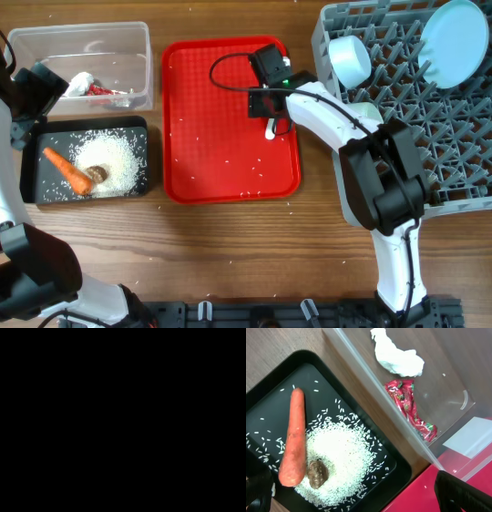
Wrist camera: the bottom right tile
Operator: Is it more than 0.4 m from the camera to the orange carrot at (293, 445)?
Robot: No
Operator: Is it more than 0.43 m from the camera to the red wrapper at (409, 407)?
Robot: No
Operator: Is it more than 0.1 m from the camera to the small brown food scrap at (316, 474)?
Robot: Yes
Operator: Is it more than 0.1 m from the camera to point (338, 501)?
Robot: Yes
